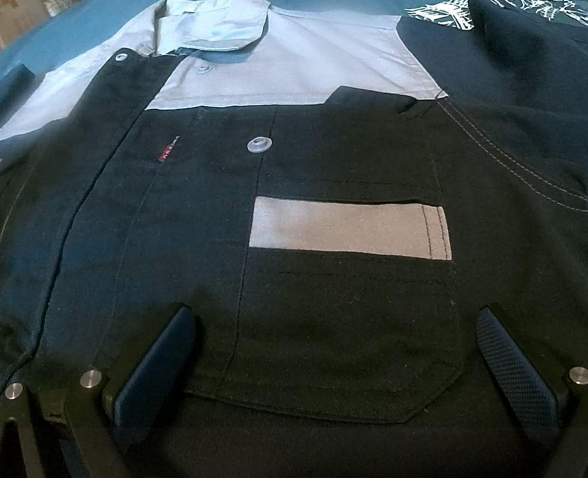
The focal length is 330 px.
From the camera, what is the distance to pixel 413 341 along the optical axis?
0.288 feet

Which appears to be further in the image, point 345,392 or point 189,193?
point 189,193

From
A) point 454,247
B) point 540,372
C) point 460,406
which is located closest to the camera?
point 540,372

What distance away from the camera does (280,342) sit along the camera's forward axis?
0.302 ft

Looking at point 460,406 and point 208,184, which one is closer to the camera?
point 460,406

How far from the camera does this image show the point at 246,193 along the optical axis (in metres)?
0.125

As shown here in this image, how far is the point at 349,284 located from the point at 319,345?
0.021m

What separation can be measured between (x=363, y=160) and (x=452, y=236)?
0.153ft

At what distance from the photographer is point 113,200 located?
130 mm

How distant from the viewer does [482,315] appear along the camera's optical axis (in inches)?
3.29

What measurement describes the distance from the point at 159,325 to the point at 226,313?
0.022m

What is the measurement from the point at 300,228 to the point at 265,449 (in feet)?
0.235

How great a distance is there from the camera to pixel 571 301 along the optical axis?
0.084 metres

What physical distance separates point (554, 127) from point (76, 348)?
0.742 feet

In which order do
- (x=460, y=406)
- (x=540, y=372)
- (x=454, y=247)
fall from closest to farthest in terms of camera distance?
(x=540, y=372), (x=460, y=406), (x=454, y=247)

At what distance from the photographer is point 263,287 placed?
0.102 m

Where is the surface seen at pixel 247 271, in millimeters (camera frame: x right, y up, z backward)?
(-15, -11, -106)

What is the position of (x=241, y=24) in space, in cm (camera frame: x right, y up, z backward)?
(-4.7, 17.0, -22.6)

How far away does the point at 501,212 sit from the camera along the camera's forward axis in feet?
0.353

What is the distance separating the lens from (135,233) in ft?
0.392

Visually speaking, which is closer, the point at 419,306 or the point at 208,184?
the point at 419,306

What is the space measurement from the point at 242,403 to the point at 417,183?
0.098 m

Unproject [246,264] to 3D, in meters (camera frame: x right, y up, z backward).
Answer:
(-0.015, -0.008, -0.108)
